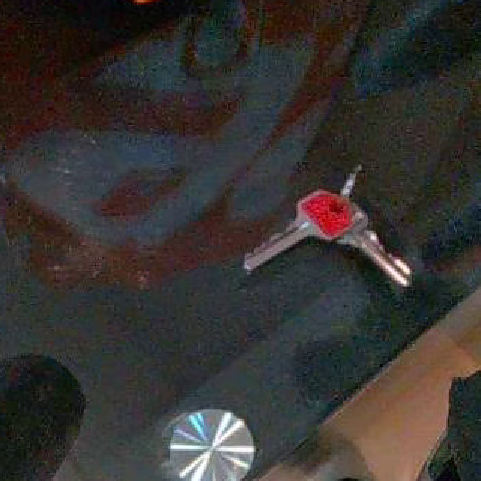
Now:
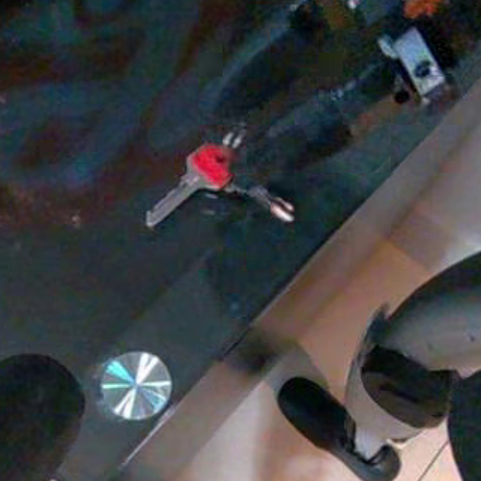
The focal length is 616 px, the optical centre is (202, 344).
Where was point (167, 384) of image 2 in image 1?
[249, 452]
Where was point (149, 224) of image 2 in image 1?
[246, 267]
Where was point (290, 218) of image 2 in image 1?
[406, 283]
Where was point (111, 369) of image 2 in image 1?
[185, 426]
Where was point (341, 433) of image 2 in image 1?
out of view
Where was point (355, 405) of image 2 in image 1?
out of view
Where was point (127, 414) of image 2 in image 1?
out of view
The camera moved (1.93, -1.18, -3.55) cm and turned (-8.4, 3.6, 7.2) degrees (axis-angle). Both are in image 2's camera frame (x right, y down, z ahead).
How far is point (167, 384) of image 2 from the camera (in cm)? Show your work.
Same point in image 1: (249, 452)
Lens distortion: small
Corrected for the turn = (249, 452) rotated by (8.4, -3.6, -7.2) degrees = (217, 356)
Shift in x = 217 − 167 = 50 px
Pixels from centre = 217 − 202 = 15 px
Depth = (focal length × move right − pixels from centre × move ahead) / shift = (616 × 1.93 − 15 × (-3.55)) / 50 = (1188.88 − (-53.25)) / 50 = 1242.13 / 50 = 24.8 cm
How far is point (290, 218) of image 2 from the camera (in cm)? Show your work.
Same point in image 1: (406, 283)
Lens distortion: small
Corrected for the turn = (406, 283) rotated by (8.4, -3.6, -7.2) degrees = (354, 169)
Shift in x = 354 − 290 = 64 px
Pixels from centre = 354 − 202 = 152 px
Depth = (focal length × move right − pixels from centre × move ahead) / shift = (616 × 1.93 − 152 × (-3.55)) / 64 = (1188.88 − (-539.6)) / 64 = 1728.48 / 64 = 27.0 cm
